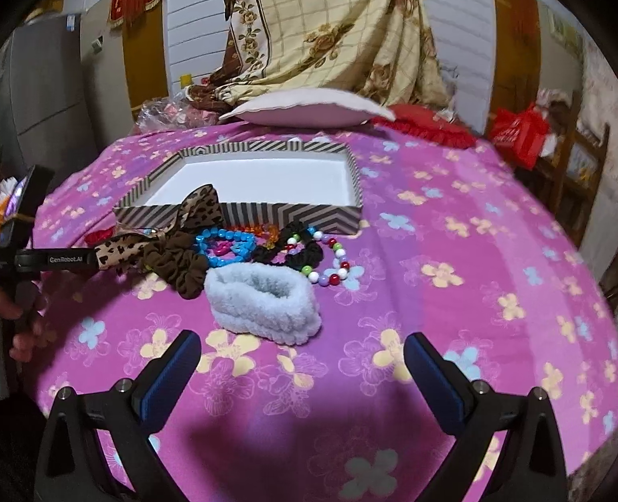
estimated depth of the spot at (370,284) (cm)	21.2
the spot at (144,114) rearward offset from the spot at (289,462) (cm)	62.6
depth to the spot at (142,254) (cm)	20.1
the spot at (378,400) vs the spot at (464,207) nearer	spot at (378,400)
camera depth of the spot at (188,452) (cm)	10.2
